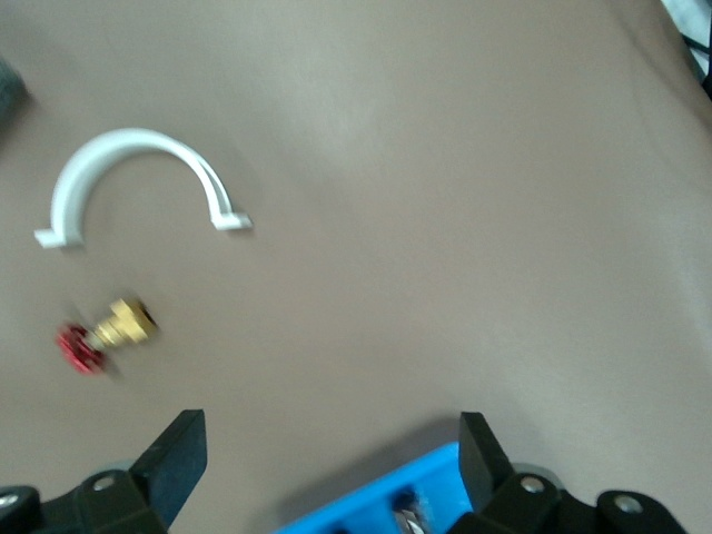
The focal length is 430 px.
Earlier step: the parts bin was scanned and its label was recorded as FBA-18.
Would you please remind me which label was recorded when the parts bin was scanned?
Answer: The recorded parts bin label was FBA-18.
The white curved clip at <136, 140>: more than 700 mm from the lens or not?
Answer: No.
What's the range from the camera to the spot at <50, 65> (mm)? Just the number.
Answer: 411
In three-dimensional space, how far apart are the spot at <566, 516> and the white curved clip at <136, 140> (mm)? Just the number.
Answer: 422
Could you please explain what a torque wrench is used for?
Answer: A torque wrench is used to tighten a nut or bolt to a specific torque.
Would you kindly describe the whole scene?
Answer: A plain beige-grey surface is seen from above, with a white arched piece and a small brass fitting with a red end lying on the left. Two black gripper fingers reach in from the bottom edge, and a bright blue object sits partly in view beside the right one. Parts of other dark objects show at the upper left and upper right edges.
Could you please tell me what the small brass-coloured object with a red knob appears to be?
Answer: A small brass valve
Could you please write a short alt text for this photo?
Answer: Black gripper fingers above a beige surface with a white arched part, a brass and red fitting and a blue object.
